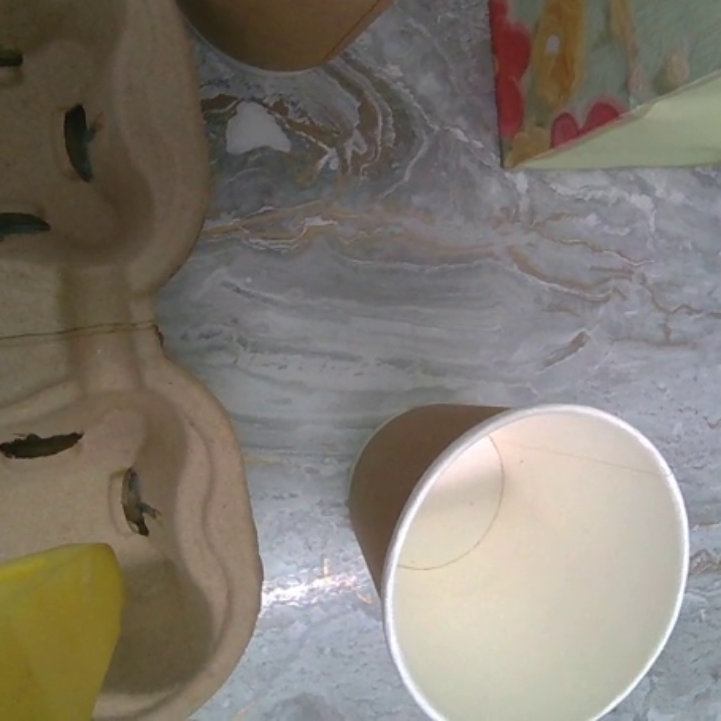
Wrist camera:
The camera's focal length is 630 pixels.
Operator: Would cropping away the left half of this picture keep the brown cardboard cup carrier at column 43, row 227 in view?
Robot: no
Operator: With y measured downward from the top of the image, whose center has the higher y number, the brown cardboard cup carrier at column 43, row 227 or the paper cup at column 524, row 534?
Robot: the paper cup
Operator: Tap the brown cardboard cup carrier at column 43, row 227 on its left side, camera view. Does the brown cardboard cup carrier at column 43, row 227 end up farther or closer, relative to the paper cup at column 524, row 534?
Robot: closer
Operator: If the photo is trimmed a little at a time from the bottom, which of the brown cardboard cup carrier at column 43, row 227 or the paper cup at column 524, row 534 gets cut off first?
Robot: the paper cup
